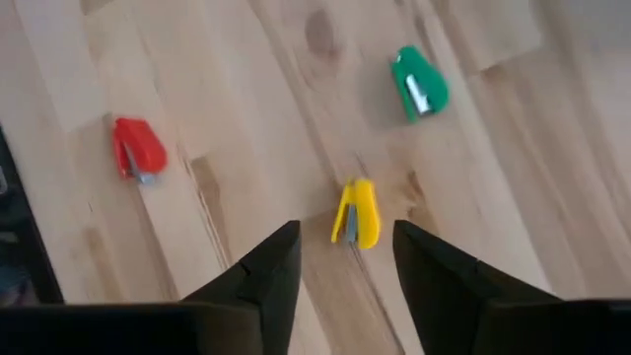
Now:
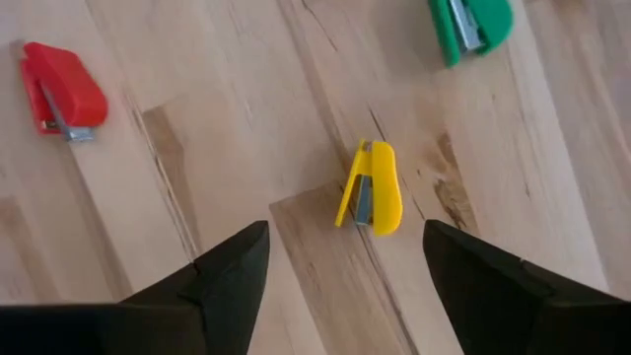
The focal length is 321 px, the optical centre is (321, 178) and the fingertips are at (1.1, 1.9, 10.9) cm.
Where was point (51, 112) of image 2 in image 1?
[130, 164]
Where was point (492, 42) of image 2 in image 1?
[436, 108]
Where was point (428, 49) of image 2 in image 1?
[396, 111]
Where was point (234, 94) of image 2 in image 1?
[257, 147]
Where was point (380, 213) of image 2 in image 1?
[363, 232]
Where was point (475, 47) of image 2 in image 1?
[425, 111]
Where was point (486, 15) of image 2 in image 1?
[430, 88]
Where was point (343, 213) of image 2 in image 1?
[337, 232]
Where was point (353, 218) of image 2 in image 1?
[345, 236]
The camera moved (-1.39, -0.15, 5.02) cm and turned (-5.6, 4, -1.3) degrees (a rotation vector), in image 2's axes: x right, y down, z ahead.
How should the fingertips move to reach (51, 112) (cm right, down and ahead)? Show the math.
In image 1: (130, 164)
Lens distortion: small
Without the rotation = (130, 164) rotated by (5.6, -4, 1.3) degrees = (97, 126)
Shift in x = 97 − 51 = 46 px
Pixels from centre = 97 − 321 = -224 px
Depth = (focal length × move right − pixels from centre × move ahead) / shift = (321 × (-1.39) − (-224) × 5.02) / 46 = (-446.19 − (-1124.48)) / 46 = 678.29 / 46 = 14.7 cm
Right of the camera ≈ -12.6 cm
Down from the camera ≈ -3.0 cm
From the fingertips = (right, down, depth) − fingertips = (-12.6, -3.0, 14.7) − (1.1, 1.9, 10.9) = (-13.7, -4.9, 3.8) cm
Between the fingers? no
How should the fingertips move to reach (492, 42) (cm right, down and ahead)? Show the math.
In image 1: (436, 108)
Lens distortion: small
Without the rotation = (436, 108) rotated by (5.6, -4, 1.3) degrees = (416, 79)
Shift in x = 416 − 492 = -76 px
Pixels from centre = 416 − 321 = 95 px
Depth = (focal length × move right − pixels from centre × move ahead) / shift = (321 × (-1.39) − 95 × 5.02) / (-76) = (-446.19 − 476.9) / (-76) = -923.09 / (-76) = 12.1 cm
Right of the camera = (x − centre x) × depth / focal length = (492 − 321) × 12.1 / 321 = 6.4 cm
Down from the camera = (y − centre y) × depth / focal length = (42 − 178) × 12.1 / 321 = -5.1 cm
From the fingertips = (right, down, depth) − fingertips = (6.4, -5.1, 12.1) − (1.1, 1.9, 10.9) = (5.3, -7.0, 1.2) cm
Between the fingers? no
